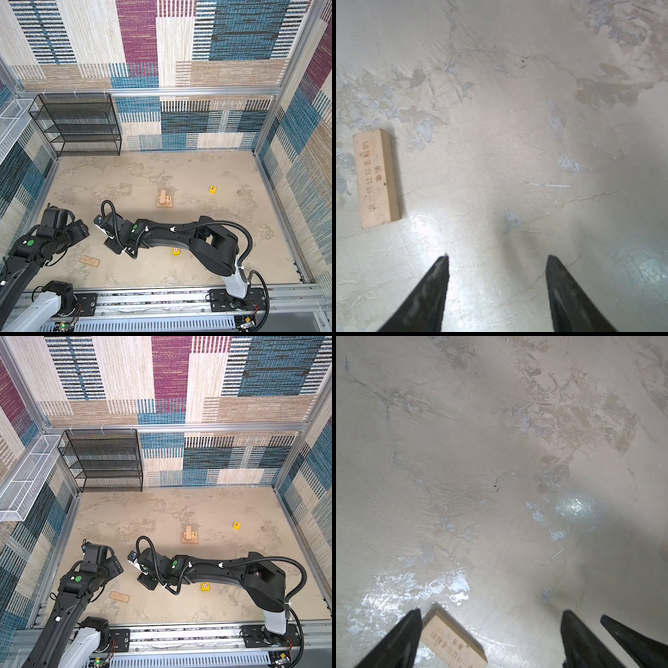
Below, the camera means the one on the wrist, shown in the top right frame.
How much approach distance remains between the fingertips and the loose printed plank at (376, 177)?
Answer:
71 millimeters
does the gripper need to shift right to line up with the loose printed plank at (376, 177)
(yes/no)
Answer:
no
